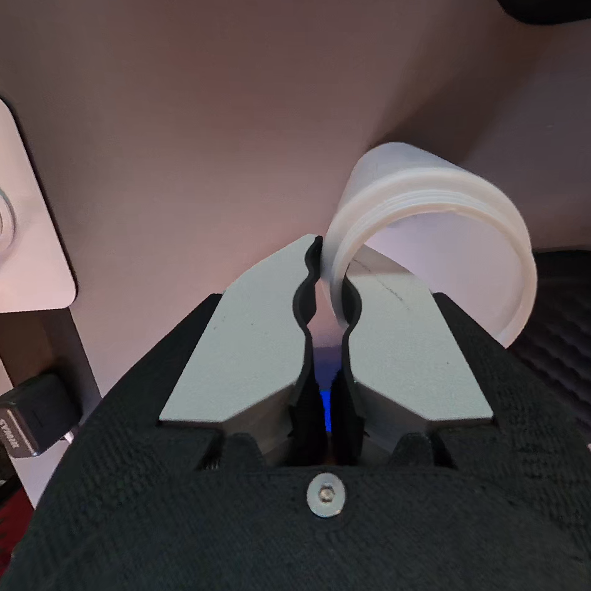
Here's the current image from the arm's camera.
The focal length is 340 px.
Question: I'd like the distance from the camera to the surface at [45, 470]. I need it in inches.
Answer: approx. 21.6 inches

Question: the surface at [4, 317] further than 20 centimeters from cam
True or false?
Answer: true

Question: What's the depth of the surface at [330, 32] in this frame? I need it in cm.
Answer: approx. 24.1 centimeters

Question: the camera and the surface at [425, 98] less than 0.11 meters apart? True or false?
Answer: false

